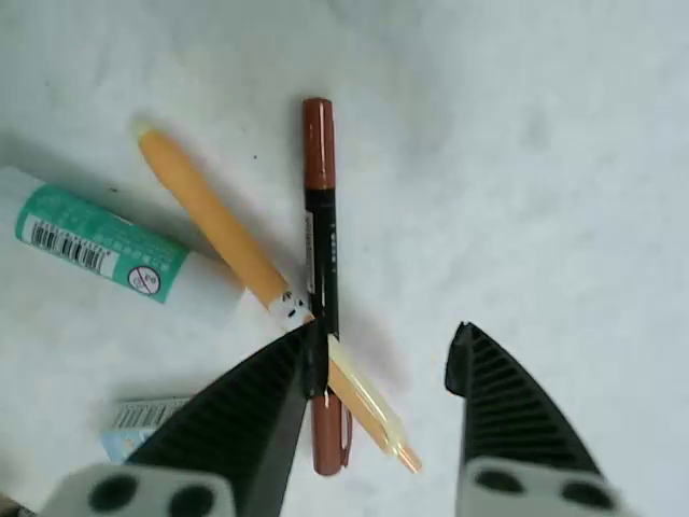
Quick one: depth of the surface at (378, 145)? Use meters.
0.15 meters
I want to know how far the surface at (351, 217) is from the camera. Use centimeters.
16 centimeters
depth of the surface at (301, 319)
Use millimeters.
171 millimeters
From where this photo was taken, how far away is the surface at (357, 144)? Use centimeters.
15 centimeters
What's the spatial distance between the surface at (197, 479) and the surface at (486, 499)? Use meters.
0.04 meters
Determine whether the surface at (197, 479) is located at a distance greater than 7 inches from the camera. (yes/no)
No
